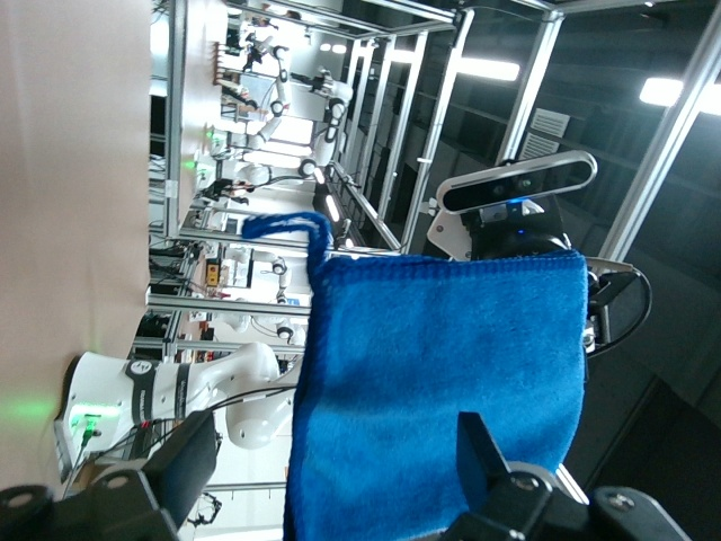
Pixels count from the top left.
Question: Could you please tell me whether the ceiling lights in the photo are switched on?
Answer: Yes, the ceiling lights are on and glowing bright white.

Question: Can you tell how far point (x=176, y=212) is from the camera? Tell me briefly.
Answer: It's 82.8 in away.

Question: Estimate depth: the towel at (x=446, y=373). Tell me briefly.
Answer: Depth: 6.7 in.

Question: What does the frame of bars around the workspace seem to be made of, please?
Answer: Silvery metal, probably aluminium

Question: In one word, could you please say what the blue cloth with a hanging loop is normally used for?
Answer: Wiping

